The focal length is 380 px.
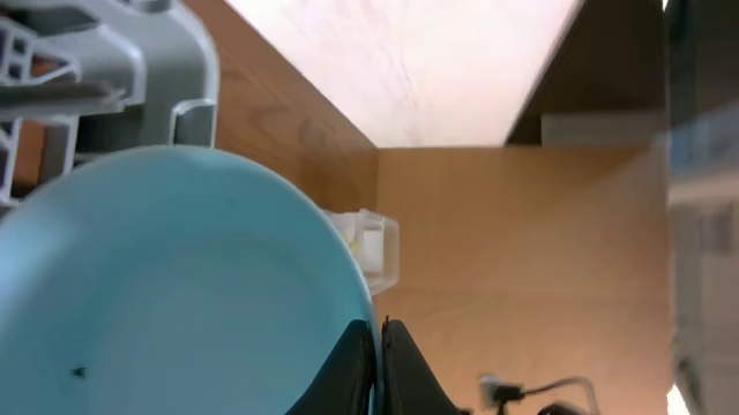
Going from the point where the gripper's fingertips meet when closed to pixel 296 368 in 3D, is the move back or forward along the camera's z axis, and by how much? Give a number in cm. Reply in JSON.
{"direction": "forward", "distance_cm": 2.9}

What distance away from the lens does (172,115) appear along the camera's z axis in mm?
212

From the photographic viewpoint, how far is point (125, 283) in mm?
126

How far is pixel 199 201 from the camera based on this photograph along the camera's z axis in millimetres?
126

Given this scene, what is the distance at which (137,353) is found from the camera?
12.5 cm

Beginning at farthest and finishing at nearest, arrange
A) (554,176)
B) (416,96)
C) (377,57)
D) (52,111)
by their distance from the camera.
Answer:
(554,176), (416,96), (377,57), (52,111)

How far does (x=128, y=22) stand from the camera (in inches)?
7.31

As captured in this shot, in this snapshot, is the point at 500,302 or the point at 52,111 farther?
the point at 500,302

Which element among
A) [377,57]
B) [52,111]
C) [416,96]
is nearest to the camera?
[52,111]

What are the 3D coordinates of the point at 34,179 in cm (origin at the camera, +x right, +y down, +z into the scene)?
(-18.7, -1.6, 20.5)

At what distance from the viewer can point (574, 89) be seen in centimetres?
76.9

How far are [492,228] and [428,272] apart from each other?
20.9 centimetres

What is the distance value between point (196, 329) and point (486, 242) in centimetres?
95.3

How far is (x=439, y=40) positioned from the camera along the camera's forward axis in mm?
468

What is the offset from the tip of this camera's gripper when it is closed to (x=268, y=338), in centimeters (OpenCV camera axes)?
(-3.4, 1.0, 3.1)

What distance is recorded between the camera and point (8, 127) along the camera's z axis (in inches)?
7.26

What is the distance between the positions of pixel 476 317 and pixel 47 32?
1.000 meters

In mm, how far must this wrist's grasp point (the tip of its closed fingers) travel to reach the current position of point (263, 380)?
51

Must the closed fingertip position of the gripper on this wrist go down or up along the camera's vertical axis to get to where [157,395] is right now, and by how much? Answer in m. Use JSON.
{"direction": "down", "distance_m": 0.029}

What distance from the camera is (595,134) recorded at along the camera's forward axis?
96.3 centimetres

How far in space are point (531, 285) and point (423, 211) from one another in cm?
34.3

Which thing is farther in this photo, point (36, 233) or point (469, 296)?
point (469, 296)

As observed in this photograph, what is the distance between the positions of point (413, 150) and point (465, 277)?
0.381 metres

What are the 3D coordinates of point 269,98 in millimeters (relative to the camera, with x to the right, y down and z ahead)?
(-132, -140, 480)

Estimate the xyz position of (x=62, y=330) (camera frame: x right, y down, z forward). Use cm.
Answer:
(-9.7, 3.8, 11.6)

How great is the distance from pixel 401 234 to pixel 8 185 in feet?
3.023
